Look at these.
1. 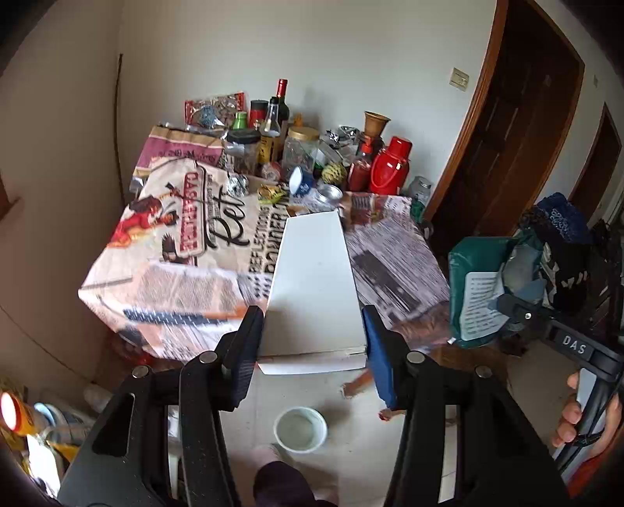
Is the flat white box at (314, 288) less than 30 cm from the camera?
Yes
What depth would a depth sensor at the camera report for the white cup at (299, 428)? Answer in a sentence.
By my estimate, the white cup at (299, 428) is 75.3 cm from the camera.
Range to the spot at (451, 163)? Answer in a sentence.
The estimated depth of the spot at (451, 163) from the camera is 94.3 cm.
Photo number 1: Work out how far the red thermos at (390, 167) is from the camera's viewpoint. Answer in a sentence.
The camera is separated from the red thermos at (390, 167) by 61.6 cm.
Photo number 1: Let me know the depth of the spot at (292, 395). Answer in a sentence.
Looking through the camera, the spot at (292, 395) is about 89.3 cm away.
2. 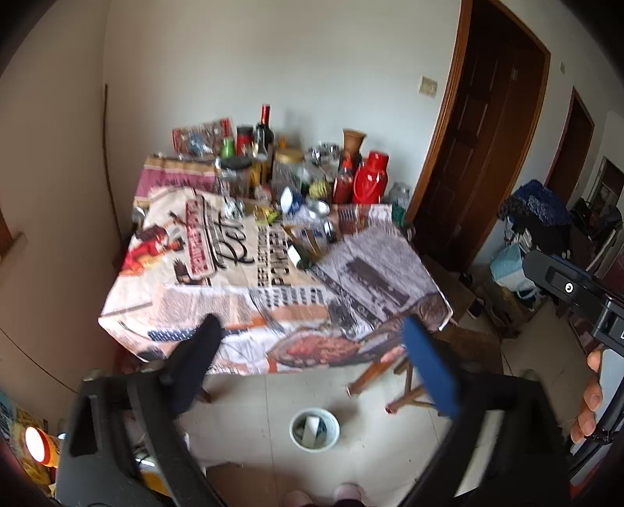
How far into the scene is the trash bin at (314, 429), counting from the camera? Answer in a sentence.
The trash bin at (314, 429) has a depth from the camera of 77.6 cm.
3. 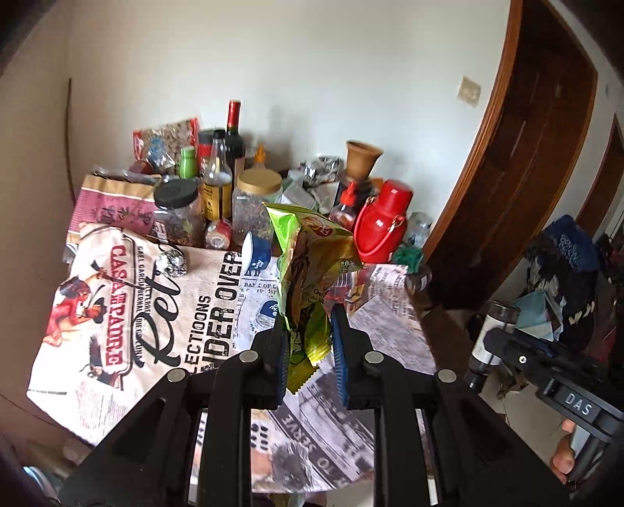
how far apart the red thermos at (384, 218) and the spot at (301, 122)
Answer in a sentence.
A straight line from the red thermos at (384, 218) to the spot at (301, 122) would be 39.9 cm long.
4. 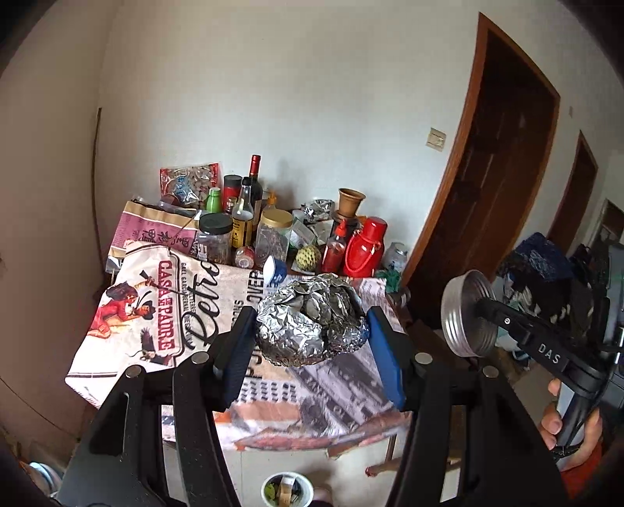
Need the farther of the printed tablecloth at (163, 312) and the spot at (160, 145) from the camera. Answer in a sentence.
In terms of distance to the camera, between the printed tablecloth at (163, 312) and the spot at (160, 145) the larger belongs to the spot at (160, 145).
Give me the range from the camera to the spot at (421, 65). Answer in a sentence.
The photo places the spot at (421, 65) at a depth of 64.7 cm.
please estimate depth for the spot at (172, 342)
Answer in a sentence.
The depth at the spot at (172, 342) is 40.0 cm.
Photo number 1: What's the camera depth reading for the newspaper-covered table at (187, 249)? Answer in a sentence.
The z-distance from the camera to the newspaper-covered table at (187, 249) is 42.3 cm.
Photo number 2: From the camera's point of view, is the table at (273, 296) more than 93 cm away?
No
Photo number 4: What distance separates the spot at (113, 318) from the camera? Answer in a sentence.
The spot at (113, 318) lies at roughly 38.3 cm from the camera.
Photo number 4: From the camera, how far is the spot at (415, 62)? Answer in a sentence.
By my estimate, the spot at (415, 62) is 64.1 cm from the camera.
